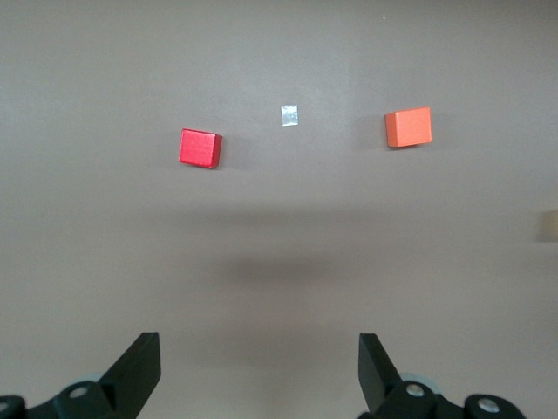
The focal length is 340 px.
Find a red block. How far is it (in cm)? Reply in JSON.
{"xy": [200, 147], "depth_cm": 48.8}
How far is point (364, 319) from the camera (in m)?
0.583
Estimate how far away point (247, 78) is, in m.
0.508
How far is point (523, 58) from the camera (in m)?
0.500
